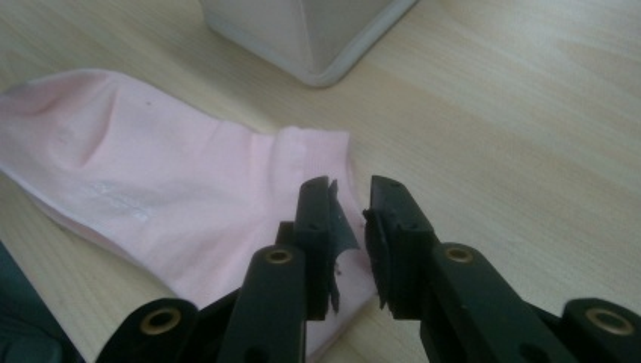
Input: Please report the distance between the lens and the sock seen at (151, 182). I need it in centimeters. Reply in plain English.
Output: In camera coordinates, the sock seen at (151, 182) has a depth of 14.9 centimeters.
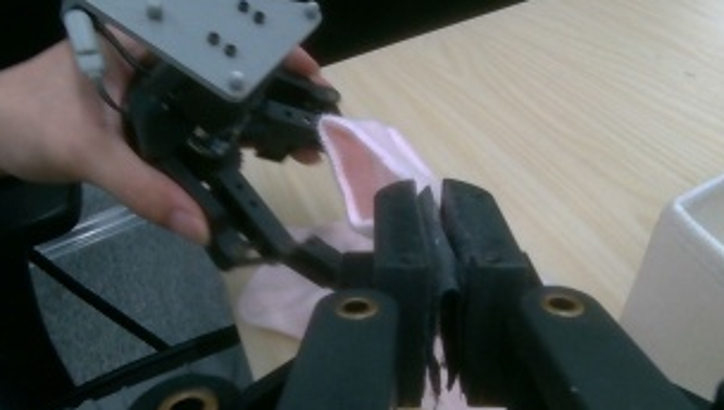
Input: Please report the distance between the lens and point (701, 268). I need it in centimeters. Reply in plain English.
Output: In camera coordinates, point (701, 268) has a depth of 17.6 centimeters.
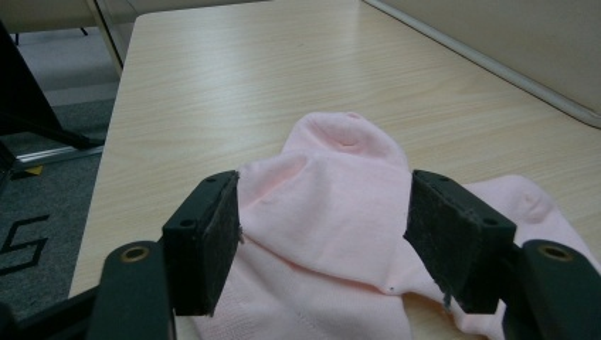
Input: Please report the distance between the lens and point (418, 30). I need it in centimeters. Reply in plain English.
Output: In camera coordinates, point (418, 30) has a depth of 37.9 centimeters.
